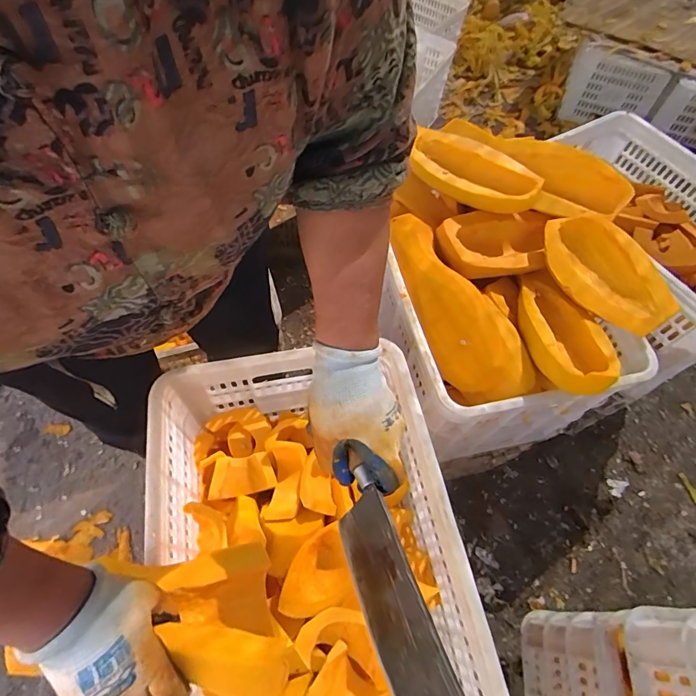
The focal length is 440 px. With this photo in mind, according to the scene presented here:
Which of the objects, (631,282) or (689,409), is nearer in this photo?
(631,282)

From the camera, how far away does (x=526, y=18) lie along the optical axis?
1.993 metres

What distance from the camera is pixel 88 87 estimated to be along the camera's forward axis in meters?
0.171

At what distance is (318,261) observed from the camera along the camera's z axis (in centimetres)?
37.3

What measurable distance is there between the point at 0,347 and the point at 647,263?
2.585 feet

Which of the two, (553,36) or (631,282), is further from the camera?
(553,36)

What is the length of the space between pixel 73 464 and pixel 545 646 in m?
1.087

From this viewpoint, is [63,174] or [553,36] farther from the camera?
[553,36]

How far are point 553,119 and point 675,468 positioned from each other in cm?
139.3

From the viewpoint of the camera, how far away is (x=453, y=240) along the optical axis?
72.7 cm

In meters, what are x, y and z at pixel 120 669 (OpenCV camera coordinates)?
(-0.183, 0.257, 0.360)

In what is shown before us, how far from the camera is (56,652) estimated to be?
350 mm

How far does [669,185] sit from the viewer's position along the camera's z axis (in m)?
0.955

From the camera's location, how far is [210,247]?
0.915ft

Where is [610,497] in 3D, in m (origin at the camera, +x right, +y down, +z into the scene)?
(0.663, 0.375, 1.110)

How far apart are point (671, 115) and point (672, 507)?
1.431m

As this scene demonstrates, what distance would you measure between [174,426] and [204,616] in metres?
0.259

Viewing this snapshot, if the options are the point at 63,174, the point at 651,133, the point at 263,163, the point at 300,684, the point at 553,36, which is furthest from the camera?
the point at 553,36

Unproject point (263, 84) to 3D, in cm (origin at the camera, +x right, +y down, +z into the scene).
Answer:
(-4.2, -13.2, 21.3)

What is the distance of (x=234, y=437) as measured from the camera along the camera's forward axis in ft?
2.343

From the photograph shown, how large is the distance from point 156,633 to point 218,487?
0.252 metres

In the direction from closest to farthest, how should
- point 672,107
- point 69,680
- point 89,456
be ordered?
point 69,680 < point 89,456 < point 672,107

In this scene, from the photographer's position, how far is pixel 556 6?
7.111 feet
